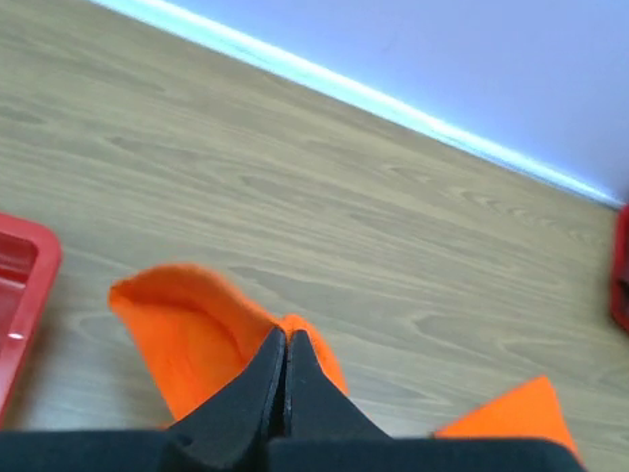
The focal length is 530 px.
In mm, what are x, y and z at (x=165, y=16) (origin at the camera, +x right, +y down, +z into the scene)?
(-152, -222, 553)

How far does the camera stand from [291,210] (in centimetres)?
51.5

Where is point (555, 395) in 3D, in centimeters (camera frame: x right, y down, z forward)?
(25.4, 16.8, 54.6)

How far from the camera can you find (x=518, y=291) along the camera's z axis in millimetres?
588

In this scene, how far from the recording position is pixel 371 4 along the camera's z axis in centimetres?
52.9

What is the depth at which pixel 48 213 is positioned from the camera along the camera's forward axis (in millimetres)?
424

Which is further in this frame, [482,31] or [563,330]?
[563,330]

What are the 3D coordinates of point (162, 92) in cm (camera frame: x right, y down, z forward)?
(-14.5, -13.6, 51.4)

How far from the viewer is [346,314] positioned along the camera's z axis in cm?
49.2

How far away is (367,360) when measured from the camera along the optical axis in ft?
1.573

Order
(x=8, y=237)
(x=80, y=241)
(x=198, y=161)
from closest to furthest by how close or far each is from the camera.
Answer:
(x=8, y=237)
(x=80, y=241)
(x=198, y=161)

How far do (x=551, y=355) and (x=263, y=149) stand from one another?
378 millimetres

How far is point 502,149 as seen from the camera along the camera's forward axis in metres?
0.670

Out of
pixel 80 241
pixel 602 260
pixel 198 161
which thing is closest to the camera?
pixel 80 241

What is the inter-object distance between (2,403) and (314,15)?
0.444 m

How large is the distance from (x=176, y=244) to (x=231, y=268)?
5.2 centimetres

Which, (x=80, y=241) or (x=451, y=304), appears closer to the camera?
(x=80, y=241)

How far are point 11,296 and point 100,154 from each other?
5.70 inches

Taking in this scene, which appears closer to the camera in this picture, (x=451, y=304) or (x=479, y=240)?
(x=451, y=304)

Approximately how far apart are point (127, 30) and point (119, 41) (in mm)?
16

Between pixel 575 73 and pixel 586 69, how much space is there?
0.011 m

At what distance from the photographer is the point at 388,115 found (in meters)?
0.620

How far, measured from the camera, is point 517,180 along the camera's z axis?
2.174 feet
